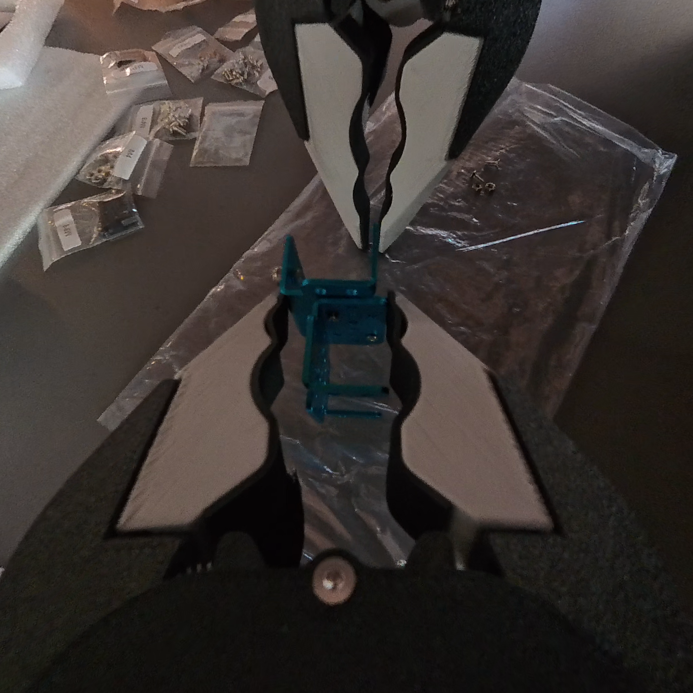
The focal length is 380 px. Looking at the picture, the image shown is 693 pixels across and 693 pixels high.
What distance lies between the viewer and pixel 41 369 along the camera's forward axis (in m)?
0.20

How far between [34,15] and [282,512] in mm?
407

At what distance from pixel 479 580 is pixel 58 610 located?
2.24 inches

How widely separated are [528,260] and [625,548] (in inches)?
6.75

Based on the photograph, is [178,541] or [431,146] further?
[431,146]

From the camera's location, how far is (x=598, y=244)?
20.6 centimetres

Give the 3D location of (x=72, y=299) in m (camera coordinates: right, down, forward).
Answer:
(-0.152, -0.027, 0.209)

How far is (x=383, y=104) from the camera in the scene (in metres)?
0.25

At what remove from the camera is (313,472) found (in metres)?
0.17

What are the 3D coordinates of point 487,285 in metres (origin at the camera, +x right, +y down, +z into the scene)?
(0.073, -0.032, 0.200)

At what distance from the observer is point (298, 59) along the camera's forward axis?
0.14m

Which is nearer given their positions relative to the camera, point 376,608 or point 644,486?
point 376,608

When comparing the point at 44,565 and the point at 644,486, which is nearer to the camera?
the point at 44,565

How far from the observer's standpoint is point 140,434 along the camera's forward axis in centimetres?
7.8

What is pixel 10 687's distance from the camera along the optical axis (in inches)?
1.82

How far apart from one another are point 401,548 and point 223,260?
6.67 inches

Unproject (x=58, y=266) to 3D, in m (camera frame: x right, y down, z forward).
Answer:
(-0.168, -0.047, 0.218)

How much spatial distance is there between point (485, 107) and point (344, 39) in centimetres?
5.5

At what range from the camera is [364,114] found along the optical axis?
6.98 inches

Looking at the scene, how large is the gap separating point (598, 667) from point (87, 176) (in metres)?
0.31

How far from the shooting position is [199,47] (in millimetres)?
284
